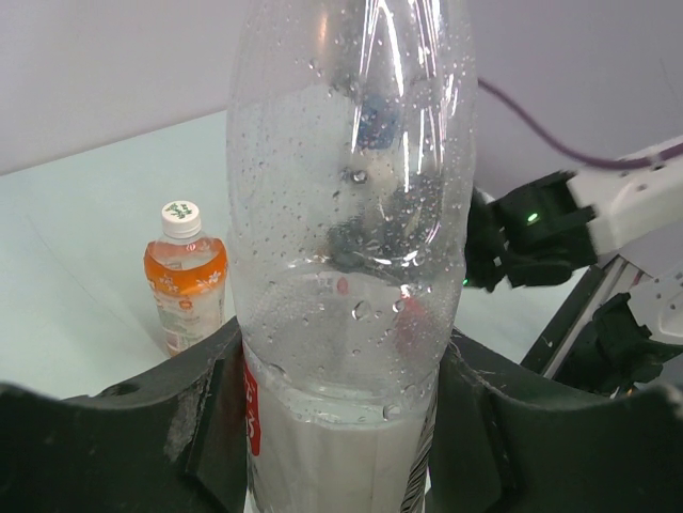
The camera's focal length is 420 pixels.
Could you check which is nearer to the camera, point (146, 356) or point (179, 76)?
That's point (146, 356).

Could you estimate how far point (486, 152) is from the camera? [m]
Somewhere near 0.876 m.

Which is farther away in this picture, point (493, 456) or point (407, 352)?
Point (407, 352) lies farther out.

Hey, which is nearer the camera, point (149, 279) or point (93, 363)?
Point (149, 279) is closer to the camera.

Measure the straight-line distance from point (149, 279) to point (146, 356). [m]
I get 0.155 m.

